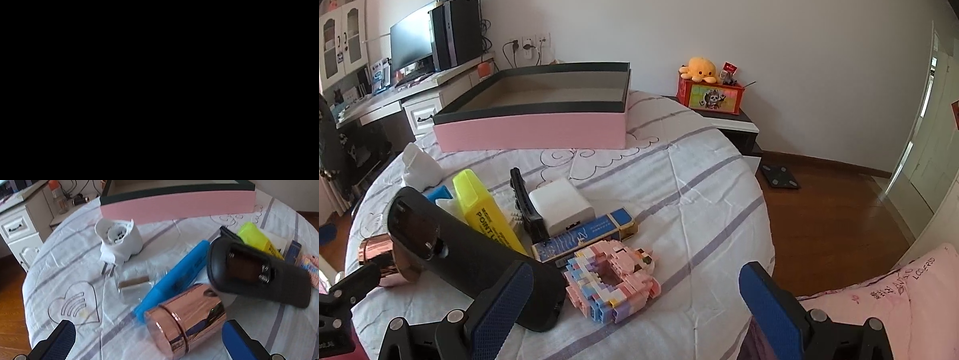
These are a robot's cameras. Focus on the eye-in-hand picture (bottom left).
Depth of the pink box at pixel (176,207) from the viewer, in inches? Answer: 10.9 in from the camera.
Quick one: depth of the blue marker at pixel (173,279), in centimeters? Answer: It's 16.1 cm away.
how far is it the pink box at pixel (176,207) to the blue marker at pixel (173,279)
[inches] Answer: I'd say 6.5 in.
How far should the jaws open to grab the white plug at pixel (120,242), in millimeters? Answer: I'd put it at 51 mm.
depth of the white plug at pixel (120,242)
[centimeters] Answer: Approximately 20.3 cm.
